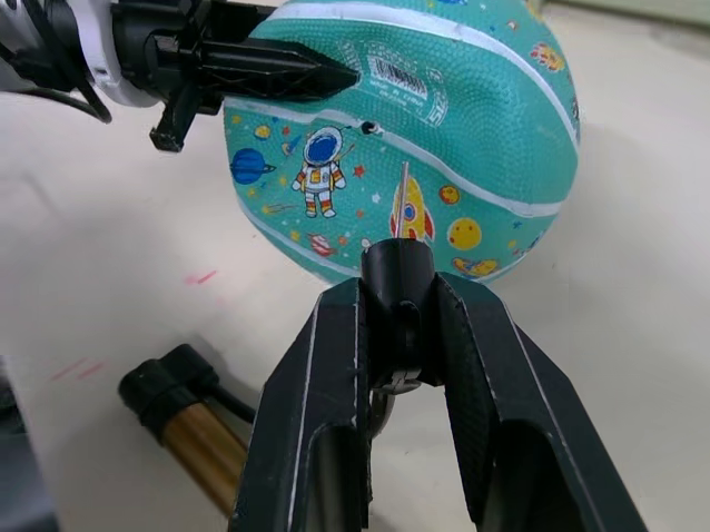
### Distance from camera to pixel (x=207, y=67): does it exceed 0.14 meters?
yes

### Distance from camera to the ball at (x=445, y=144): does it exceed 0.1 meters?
yes

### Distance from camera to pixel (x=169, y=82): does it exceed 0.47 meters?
no

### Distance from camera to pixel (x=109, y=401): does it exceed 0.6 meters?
no

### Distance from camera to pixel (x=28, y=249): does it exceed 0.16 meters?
yes

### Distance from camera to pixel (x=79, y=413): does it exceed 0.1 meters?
yes

